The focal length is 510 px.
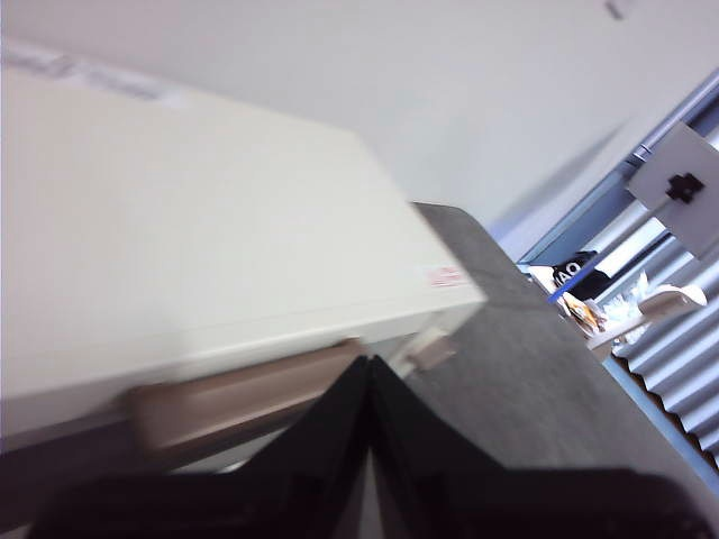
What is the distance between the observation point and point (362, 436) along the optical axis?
107 millimetres

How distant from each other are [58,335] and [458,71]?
741 mm

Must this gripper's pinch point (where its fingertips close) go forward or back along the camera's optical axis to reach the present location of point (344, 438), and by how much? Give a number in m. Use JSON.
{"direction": "back", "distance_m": 0.035}

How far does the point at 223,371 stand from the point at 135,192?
0.313 ft

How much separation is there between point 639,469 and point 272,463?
89.6cm

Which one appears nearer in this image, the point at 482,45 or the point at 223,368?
the point at 223,368

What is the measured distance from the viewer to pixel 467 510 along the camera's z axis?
0.170ft

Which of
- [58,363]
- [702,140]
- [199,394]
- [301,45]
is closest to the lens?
[58,363]

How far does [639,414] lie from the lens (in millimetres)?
955

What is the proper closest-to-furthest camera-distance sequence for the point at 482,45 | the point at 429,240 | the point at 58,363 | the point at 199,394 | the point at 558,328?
the point at 58,363, the point at 199,394, the point at 429,240, the point at 482,45, the point at 558,328

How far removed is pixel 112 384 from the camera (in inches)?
7.05

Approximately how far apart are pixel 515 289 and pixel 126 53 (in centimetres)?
79.2

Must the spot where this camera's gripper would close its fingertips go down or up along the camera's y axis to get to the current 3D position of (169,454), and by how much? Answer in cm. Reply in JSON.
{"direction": "down", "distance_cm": 3.8}

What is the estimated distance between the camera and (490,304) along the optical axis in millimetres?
908

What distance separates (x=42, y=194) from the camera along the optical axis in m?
0.208

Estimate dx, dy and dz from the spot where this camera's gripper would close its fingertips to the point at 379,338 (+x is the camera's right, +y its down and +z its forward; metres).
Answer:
(0.006, 0.013, 0.191)

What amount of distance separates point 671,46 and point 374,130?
2.433 ft

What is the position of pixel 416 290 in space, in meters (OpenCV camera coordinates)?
(0.032, 0.013, 0.335)

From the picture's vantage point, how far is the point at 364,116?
2.470 feet

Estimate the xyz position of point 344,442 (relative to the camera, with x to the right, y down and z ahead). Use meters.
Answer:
(-0.004, 0.029, 0.087)

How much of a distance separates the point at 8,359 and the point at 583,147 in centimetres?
133.2

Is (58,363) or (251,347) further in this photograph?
(251,347)

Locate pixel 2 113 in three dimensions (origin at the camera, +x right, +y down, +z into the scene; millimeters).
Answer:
(-162, -69, 226)

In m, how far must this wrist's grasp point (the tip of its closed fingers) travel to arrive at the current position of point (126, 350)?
0.105

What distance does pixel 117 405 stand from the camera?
19.3 centimetres

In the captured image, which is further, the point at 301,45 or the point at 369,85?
the point at 369,85

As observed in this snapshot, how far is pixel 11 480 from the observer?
21.2cm
